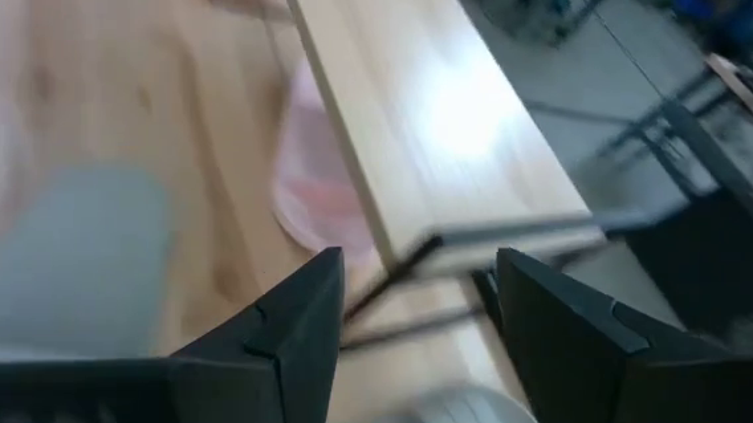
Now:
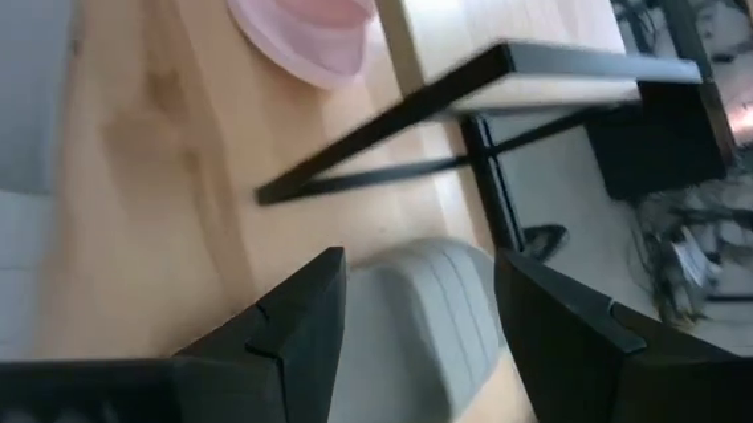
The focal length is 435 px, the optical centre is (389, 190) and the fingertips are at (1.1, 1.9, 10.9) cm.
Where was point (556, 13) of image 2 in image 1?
[512, 189]
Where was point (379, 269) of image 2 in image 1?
[402, 418]
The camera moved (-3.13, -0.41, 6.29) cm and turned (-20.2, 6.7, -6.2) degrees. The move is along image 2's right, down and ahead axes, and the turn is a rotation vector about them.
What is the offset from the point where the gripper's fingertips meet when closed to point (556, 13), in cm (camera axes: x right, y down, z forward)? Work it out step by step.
Match in image 1: (512, 189)
Lens distortion: small
Corrected for the turn = (512, 189) rotated by (20.2, -6.7, 6.2) degrees = (472, 43)
Disparity in x = 472 - 556 = -84 px
Pixels from centre = 472 - 389 = 83 px
Depth = (focal length * move right - pixels from centre * move ahead) / disparity = (435 * (-3.13) - 83 * 6.29) / (-84) = (-1361.55 - 522.07) / (-84) = -1883.62 / (-84) = 22.4 cm
Right of the camera = (x - centre x) * depth / focal length = (556 - 389) * 22.4 / 435 = 8.6 cm
Down from the camera = (y - centre y) * depth / focal length = (13 - 190) * 22.4 / 435 = -9.1 cm
Offset = (right, down, depth) - fingertips = (8.6, -9.1, 22.4) - (1.1, 1.9, 10.9) = (7.5, -11.0, 11.5) cm
If I closed now, would that point be between the fingertips? no
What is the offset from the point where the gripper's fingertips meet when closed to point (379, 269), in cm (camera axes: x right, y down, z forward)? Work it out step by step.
Match in image 1: (402, 418)
Lens distortion: small
Corrected for the turn = (402, 418) rotated by (20.2, -6.7, 6.2) degrees = (338, 245)
Disparity in x = 338 - 379 = -41 px
Pixels from centre = 338 - 389 = -51 px
Depth = (focal length * move right - pixels from centre * move ahead) / disparity = (435 * (-3.13) - (-51) * 6.29) / (-41) = (-1361.55 - (-320.79)) / (-41) = -1040.76 / (-41) = 25.4 cm
Right of the camera = (x - centre x) * depth / focal length = (379 - 389) * 25.4 / 435 = -0.6 cm
Down from the camera = (y - centre y) * depth / focal length = (269 - 190) * 25.4 / 435 = 4.6 cm
Offset = (right, down, depth) - fingertips = (-0.6, 4.6, 25.4) - (1.1, 1.9, 10.9) = (-1.7, 2.7, 14.5) cm
If I closed now, would that point be between the fingertips? no
